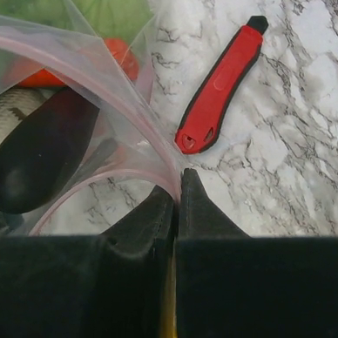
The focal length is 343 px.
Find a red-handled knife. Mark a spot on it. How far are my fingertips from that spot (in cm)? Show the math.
Where the fingertips would meet: at (182, 176), depth ≈ 14.9 cm
Red-handled knife: at (220, 85), depth ≈ 32.9 cm
Ahead = object depth - fingertip depth = 32.9 - 14.9 = 18.0 cm
Right of the fingertips ≈ 2.9 cm
Down from the fingertips ≈ -6.3 cm
Distance = sqrt(ahead^2 + right^2 + down^2) = sqrt(18.0^2 + 2.9^2 + (-6.3)^2) = 19.3 cm
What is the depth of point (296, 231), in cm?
33.4
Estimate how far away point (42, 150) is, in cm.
20.1
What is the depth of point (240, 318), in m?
0.029
